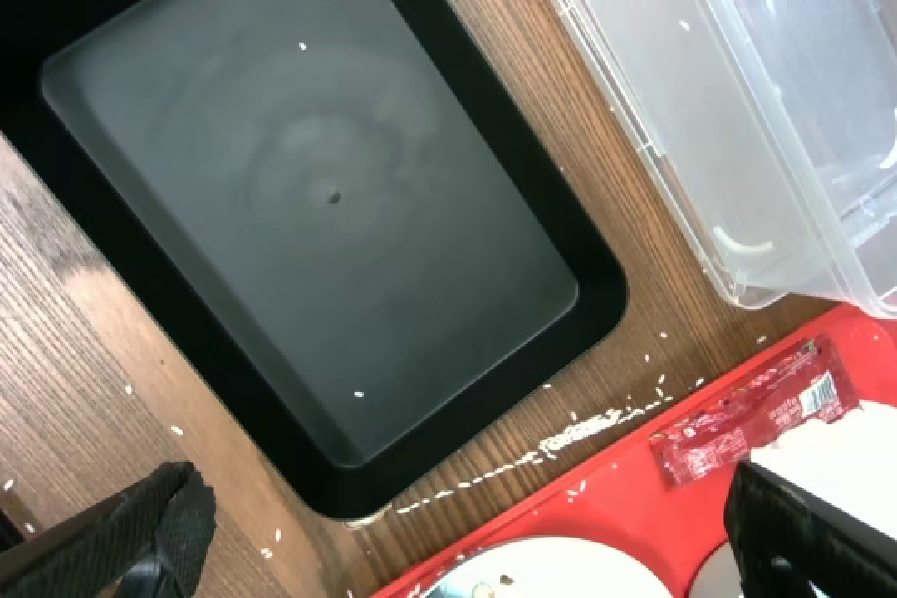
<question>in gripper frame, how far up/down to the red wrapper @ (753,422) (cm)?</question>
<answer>12.9 centimeters down.</answer>
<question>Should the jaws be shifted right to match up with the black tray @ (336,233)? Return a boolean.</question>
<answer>False</answer>
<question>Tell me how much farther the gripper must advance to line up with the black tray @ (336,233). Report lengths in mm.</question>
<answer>197 millimeters.</answer>
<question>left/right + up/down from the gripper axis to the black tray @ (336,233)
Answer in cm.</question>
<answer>6.9 centimeters to the left / 2.0 centimeters down.</answer>
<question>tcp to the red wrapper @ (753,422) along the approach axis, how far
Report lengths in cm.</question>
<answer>17.8 centimeters.</answer>
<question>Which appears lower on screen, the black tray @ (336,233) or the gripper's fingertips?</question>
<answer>The gripper's fingertips.</answer>
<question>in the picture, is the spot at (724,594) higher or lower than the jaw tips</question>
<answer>Lower.</answer>
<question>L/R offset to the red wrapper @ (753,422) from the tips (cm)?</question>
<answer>16.5 centimeters to the right.</answer>
